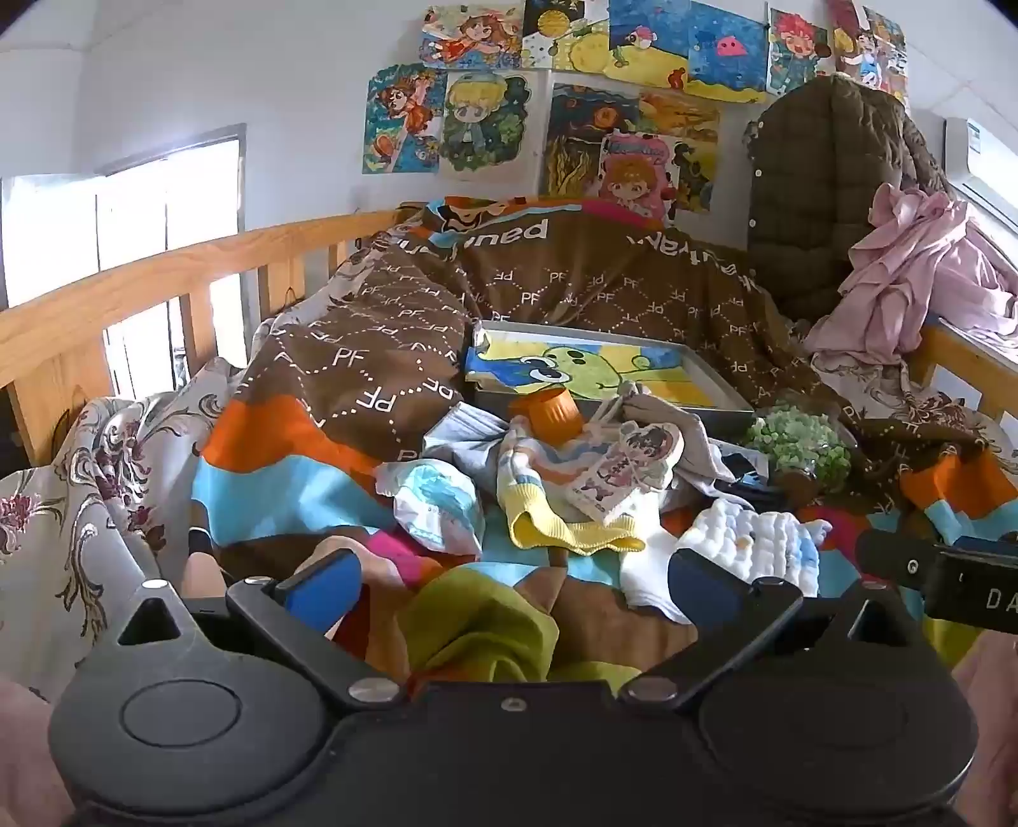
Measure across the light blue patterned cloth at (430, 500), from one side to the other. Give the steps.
Real span ≈ 5.9 cm
Opposite edges: (425, 548), (435, 460)
Apparent span = √((435 - 425)² + (548 - 460)²) = 89 px
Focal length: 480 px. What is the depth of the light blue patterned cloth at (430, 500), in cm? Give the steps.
Distance from the camera = focal length · real span / apparent span = 480 · 5.9 / 89 = 31.8 cm
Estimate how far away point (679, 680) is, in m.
0.061
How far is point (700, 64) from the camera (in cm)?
104.1
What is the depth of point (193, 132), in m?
1.213
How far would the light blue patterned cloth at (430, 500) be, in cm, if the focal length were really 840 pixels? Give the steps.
Distance from the camera = focal length · real span / apparent span = 840 · 5.9 / 89 = 55.7 cm
